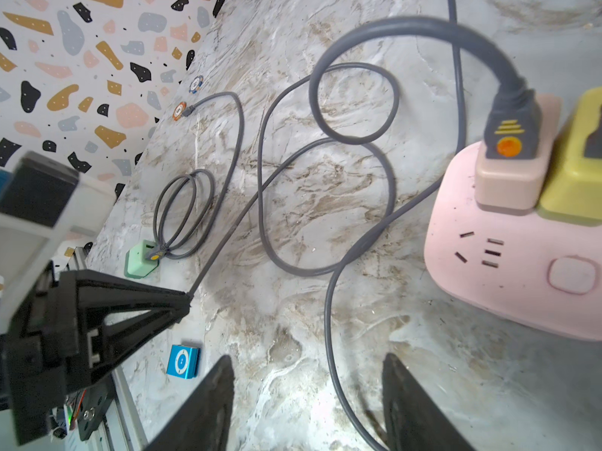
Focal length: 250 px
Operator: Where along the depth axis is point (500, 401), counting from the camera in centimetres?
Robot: 14.1 centimeters.
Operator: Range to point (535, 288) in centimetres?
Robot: 12.5 centimeters.
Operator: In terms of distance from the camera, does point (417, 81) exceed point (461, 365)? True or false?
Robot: True.
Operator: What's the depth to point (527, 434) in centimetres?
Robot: 13.1 centimeters.
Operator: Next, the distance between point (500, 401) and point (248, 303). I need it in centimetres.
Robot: 20.9 centimeters.
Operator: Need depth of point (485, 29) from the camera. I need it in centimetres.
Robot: 21.4 centimeters.
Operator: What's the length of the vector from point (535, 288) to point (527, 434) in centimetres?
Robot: 7.4 centimeters.
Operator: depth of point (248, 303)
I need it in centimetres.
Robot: 26.5 centimeters.
